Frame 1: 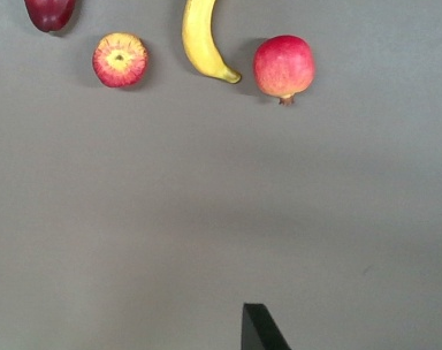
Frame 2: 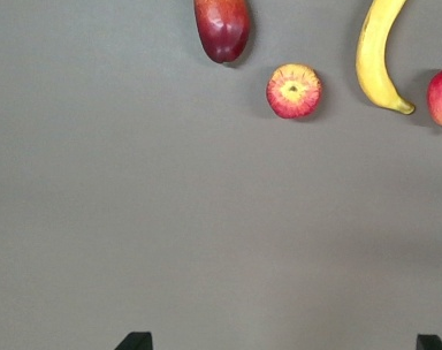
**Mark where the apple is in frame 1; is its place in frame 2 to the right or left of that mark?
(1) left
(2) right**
(2)

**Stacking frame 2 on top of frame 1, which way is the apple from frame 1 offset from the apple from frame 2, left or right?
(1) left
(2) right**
(1)

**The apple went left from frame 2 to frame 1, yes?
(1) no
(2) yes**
(2)

